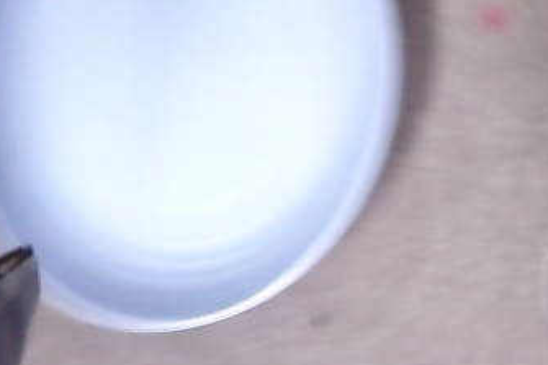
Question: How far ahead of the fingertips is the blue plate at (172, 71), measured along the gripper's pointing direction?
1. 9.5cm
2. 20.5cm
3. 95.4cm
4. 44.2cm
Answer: 2

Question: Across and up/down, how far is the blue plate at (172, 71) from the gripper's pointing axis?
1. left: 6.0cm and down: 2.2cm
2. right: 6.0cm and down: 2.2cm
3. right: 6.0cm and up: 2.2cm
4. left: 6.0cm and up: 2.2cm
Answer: 1

